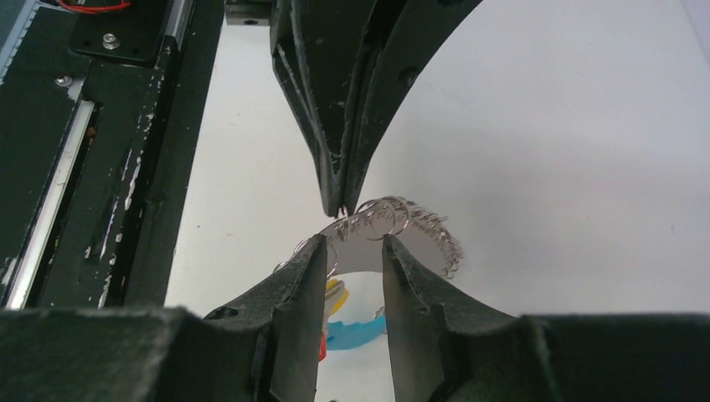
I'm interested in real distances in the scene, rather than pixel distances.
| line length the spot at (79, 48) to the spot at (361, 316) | 347 mm |
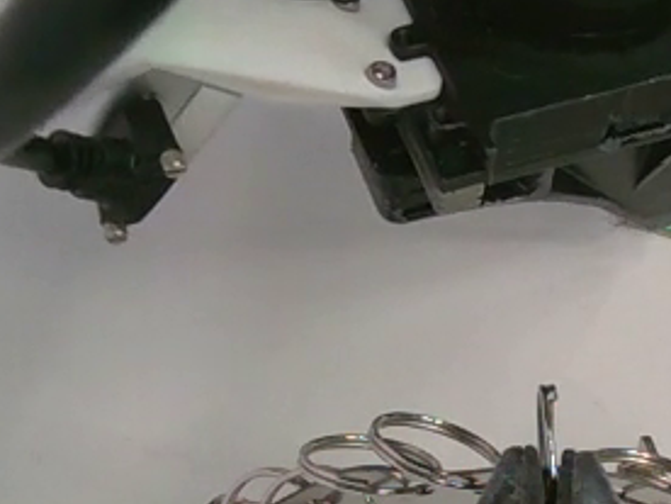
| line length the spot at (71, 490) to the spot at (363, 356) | 93 mm |
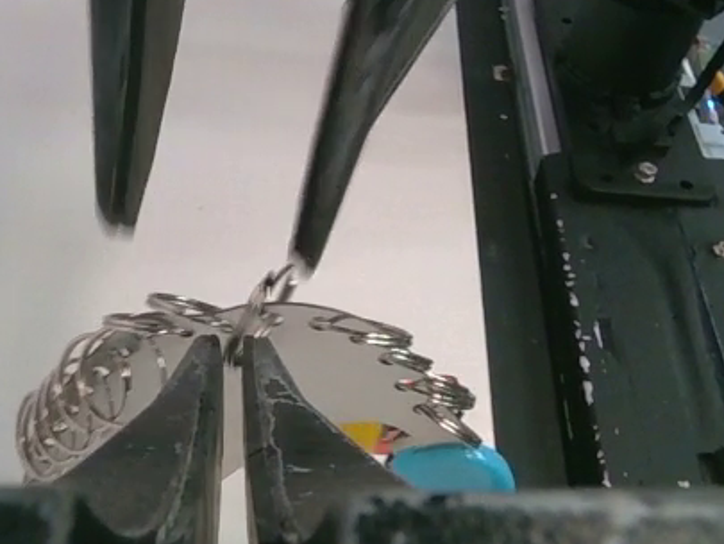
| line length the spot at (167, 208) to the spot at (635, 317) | 228 mm |
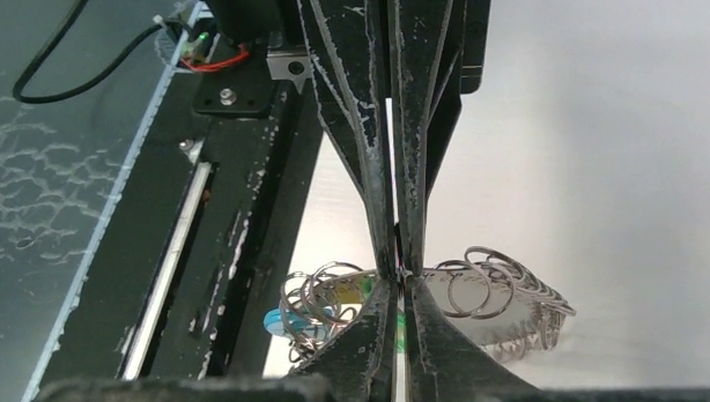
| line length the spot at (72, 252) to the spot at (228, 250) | 130 mm |
